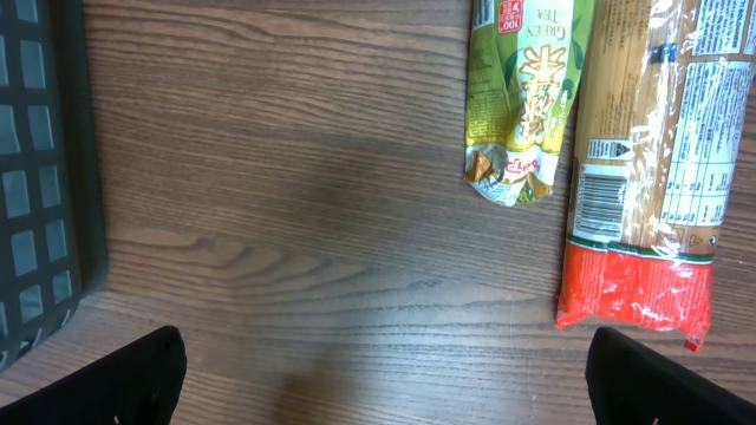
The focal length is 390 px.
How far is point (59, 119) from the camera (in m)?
0.254
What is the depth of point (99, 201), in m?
0.300
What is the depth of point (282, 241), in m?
0.287
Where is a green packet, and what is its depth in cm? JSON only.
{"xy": [532, 33], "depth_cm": 18.6}
